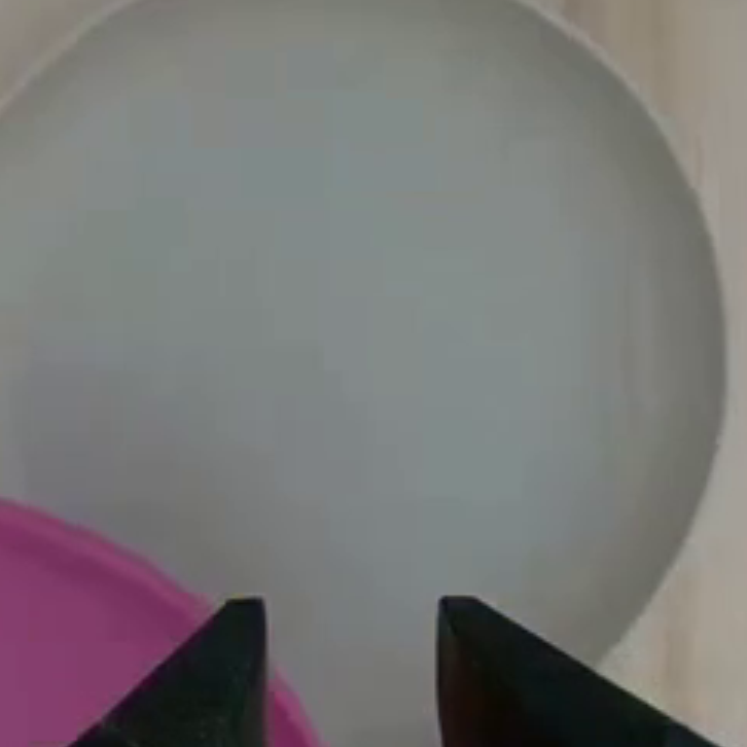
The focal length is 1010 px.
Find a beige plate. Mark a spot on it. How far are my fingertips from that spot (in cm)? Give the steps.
Where the fingertips would meet: pixel (367, 636), depth ≈ 10.9 cm
Beige plate: pixel (322, 288), depth ≈ 25.8 cm
Ahead = object depth - fingertip depth = 25.8 - 10.9 = 14.9 cm
Right of the fingertips ≈ 0.3 cm
Down from the fingertips ≈ -6.4 cm
Straight-line distance = √(ahead² + right² + down²) = √(14.9² + 0.3² + (-6.4)²) = 16.2 cm
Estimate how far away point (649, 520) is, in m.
0.29
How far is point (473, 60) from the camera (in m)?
0.24
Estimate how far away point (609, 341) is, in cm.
27.3
